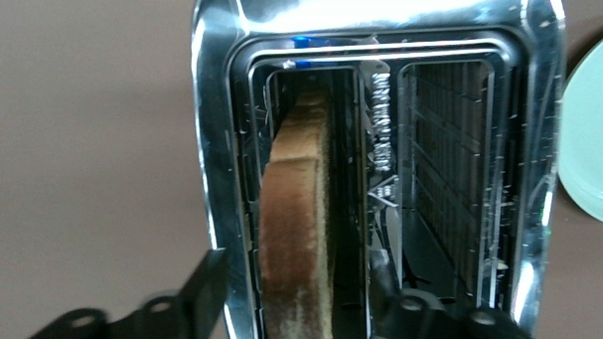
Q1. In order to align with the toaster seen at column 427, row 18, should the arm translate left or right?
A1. right

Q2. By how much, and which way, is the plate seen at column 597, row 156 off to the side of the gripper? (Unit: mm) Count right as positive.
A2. +262

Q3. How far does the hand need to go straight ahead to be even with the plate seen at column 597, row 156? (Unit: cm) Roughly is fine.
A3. 19

